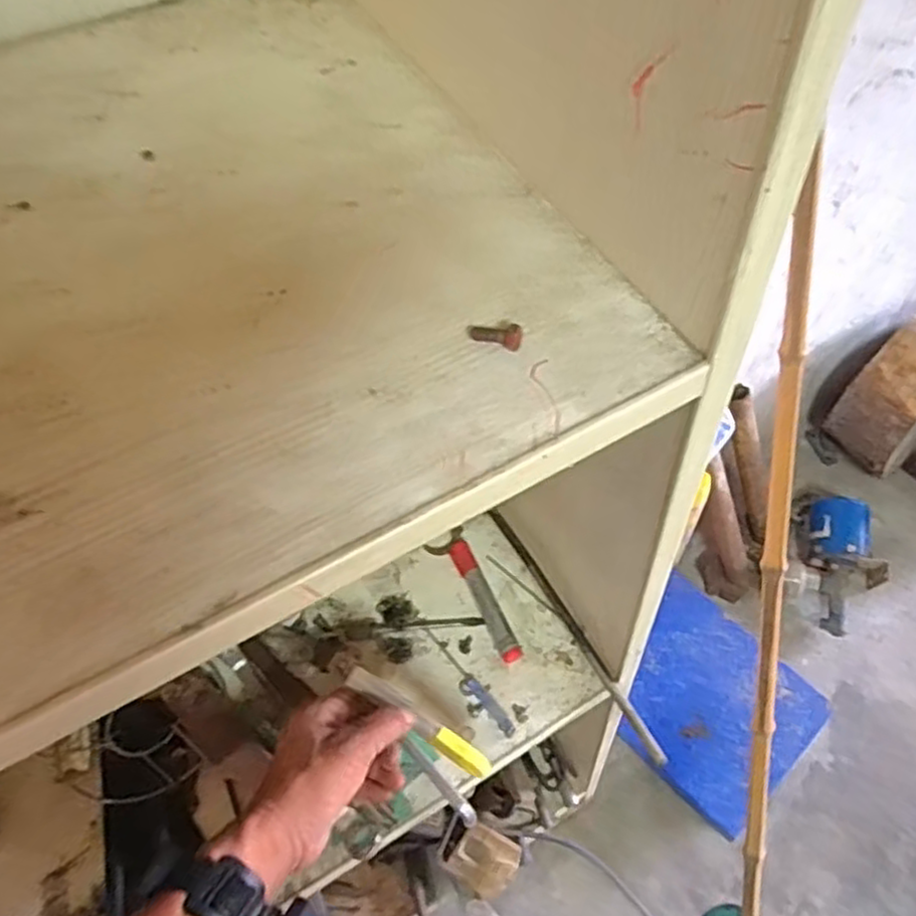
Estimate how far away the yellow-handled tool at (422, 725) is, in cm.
57.1
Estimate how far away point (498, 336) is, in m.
0.29
